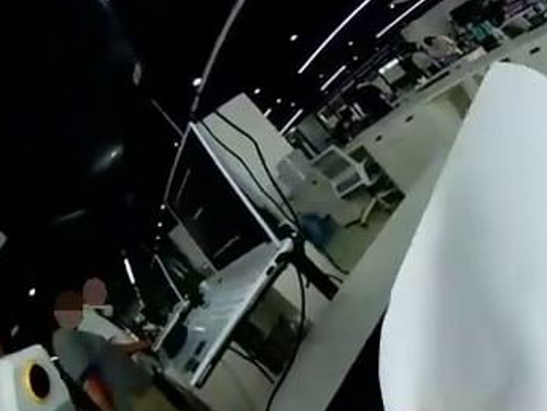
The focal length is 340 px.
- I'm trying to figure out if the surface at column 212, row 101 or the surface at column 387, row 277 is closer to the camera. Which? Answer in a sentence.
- The closer one is the surface at column 387, row 277.
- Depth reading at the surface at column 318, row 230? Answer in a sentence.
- The depth is 3.85 m.
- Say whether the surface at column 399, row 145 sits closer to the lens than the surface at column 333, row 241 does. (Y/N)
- Y
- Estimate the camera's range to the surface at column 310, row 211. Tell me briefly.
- Looks like 4.01 m.
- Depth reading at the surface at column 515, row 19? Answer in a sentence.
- I'd estimate 2.72 m.
